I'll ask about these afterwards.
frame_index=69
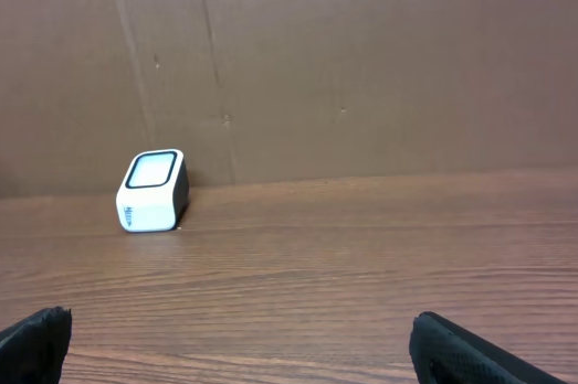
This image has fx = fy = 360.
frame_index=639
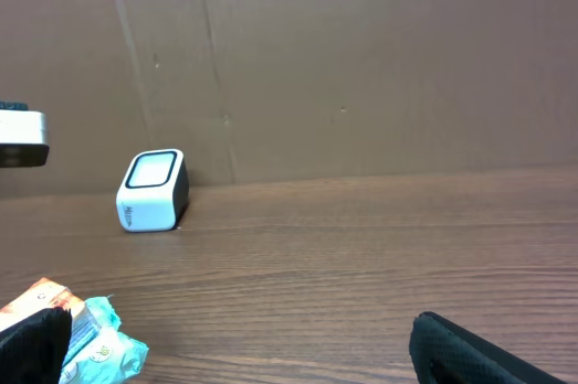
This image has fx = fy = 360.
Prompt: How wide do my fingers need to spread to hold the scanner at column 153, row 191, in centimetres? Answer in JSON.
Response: {"result_cm": 10.6}

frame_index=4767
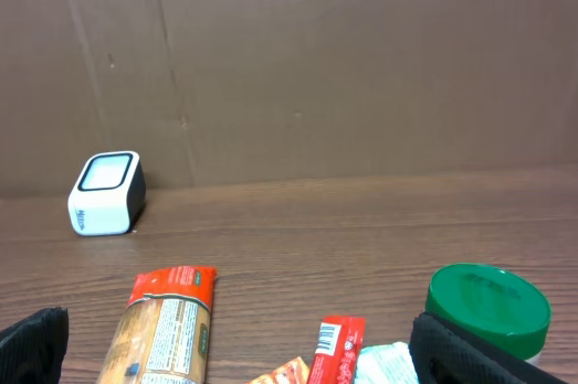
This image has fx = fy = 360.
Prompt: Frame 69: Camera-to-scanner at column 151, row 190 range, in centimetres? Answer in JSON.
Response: {"result_cm": 52.1}

